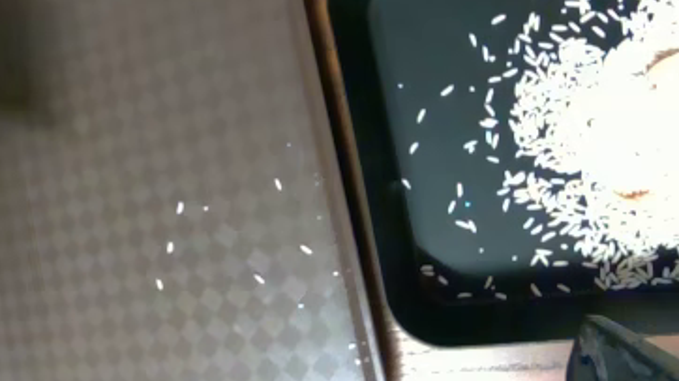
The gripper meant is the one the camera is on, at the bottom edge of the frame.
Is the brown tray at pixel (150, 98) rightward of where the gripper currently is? No
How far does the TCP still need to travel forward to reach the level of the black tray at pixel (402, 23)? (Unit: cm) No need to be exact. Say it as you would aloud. Twenty-four centimetres
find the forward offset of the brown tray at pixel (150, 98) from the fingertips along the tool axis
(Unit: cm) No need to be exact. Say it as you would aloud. Twenty-eight centimetres
